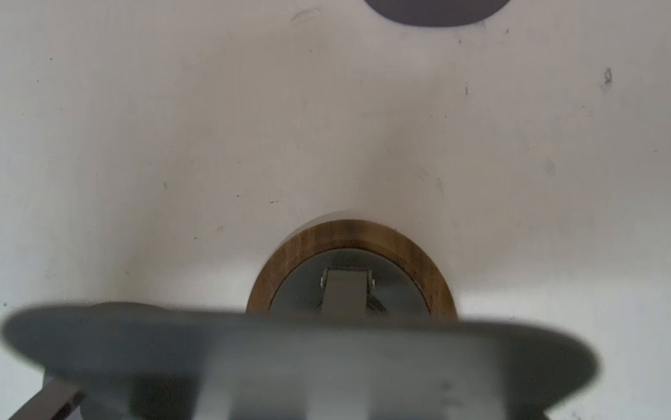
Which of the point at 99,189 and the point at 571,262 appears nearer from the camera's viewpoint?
the point at 571,262

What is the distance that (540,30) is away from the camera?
0.542 feet

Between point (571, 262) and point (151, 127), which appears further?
point (151, 127)

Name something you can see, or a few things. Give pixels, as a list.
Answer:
- grey phone [301, 379]

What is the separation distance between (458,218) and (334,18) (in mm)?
103

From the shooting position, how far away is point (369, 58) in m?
0.172

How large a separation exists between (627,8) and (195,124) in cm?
19.9

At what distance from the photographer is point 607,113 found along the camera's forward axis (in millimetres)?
161

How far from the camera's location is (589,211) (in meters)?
0.159

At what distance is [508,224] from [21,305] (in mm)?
231

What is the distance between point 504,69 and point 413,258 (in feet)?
0.287

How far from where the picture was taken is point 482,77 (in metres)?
0.167

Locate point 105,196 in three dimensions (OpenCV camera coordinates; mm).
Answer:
(-110, -6, 180)

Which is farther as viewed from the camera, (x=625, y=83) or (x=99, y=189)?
(x=99, y=189)

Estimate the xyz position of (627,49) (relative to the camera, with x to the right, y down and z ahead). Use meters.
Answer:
(0.126, -0.064, 0.161)

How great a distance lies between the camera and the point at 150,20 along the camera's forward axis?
18.3 cm

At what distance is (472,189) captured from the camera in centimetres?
16.4

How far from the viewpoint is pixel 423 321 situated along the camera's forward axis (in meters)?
0.040
